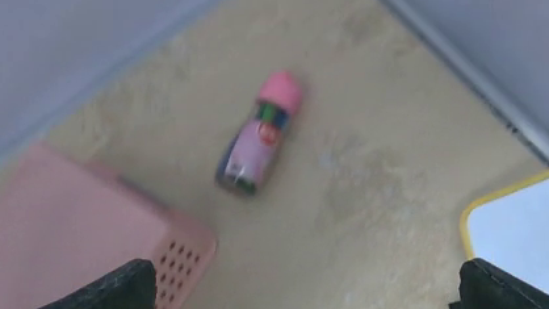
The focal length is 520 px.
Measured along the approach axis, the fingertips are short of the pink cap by 33.7 centimetres.
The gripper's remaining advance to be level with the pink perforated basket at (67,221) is 21.0 centimetres.
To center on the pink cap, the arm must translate left.
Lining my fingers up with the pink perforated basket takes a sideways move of 22.1 centimetres to the left.
